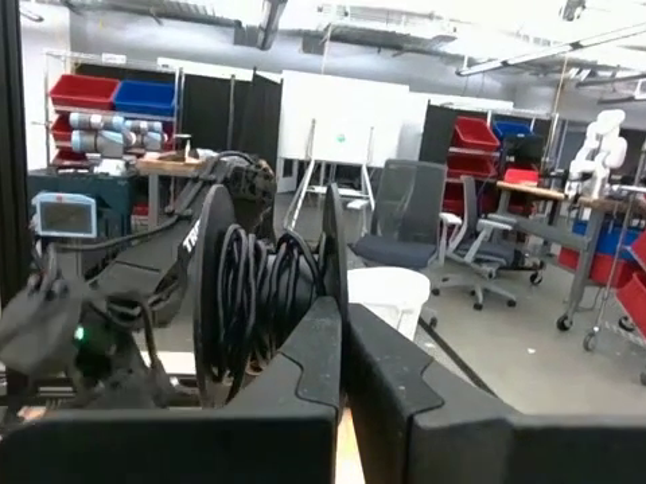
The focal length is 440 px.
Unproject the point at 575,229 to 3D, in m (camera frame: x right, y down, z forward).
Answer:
(1.936, -0.098, 3.431)

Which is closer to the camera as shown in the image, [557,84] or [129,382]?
[129,382]

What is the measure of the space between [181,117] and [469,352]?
9.675 ft

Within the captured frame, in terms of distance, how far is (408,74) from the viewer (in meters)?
5.44

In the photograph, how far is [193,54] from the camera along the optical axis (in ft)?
16.81

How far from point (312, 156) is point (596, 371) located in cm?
333.3

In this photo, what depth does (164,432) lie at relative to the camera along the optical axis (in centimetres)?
3.4

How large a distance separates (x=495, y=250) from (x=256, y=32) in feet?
12.29

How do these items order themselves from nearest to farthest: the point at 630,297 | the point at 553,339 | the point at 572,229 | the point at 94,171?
1. the point at 94,171
2. the point at 630,297
3. the point at 553,339
4. the point at 572,229

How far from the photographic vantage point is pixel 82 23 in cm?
484.4

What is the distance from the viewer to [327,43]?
5216mm

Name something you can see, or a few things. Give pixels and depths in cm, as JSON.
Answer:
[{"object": "grey office chair", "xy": [399, 214], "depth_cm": 313.9}, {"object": "whiteboard", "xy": [342, 121], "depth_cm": 486.7}]

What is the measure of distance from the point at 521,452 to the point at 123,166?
2.57m

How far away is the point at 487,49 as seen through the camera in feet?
16.94

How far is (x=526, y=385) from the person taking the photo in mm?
2434

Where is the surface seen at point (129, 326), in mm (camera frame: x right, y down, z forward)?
(-170, 74, 373)

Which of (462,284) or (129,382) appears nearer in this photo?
(129,382)

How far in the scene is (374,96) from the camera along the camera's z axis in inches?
192.08
